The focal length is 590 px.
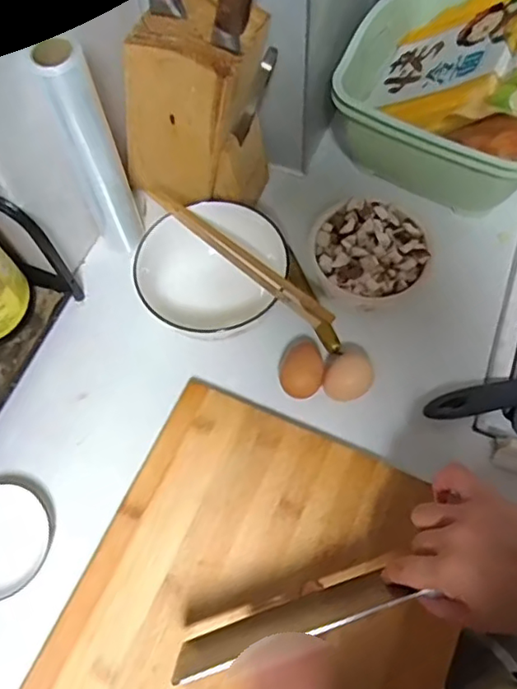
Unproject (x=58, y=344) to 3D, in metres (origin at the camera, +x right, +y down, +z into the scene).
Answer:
(-0.210, 0.000, 0.615)

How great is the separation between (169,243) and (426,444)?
1.187 feet

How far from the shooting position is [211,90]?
0.514 meters

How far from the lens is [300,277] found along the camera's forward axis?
64.2cm

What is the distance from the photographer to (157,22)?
51.3cm

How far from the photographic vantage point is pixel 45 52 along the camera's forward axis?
1.489 ft

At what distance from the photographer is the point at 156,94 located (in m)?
0.545

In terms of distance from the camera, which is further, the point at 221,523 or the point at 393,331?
the point at 393,331

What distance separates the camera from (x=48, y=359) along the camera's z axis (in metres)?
0.607

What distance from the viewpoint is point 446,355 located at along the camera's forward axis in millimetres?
638

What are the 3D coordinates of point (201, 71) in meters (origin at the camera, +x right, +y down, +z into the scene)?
(-0.049, -0.233, 0.499)

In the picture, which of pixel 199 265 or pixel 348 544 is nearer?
pixel 348 544

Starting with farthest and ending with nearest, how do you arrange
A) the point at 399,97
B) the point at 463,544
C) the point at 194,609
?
the point at 399,97, the point at 194,609, the point at 463,544

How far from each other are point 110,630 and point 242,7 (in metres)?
0.518

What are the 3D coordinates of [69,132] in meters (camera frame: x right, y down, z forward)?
(-0.166, -0.186, 0.512)

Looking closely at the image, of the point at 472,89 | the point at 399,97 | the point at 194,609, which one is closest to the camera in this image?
the point at 194,609

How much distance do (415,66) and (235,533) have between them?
53.0cm

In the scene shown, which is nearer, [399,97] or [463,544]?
[463,544]

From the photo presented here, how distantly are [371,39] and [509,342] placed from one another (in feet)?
1.192

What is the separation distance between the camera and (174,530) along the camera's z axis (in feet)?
1.732

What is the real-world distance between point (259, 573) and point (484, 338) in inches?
12.98

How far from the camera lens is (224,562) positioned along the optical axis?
512 mm

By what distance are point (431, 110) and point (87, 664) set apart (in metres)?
0.607
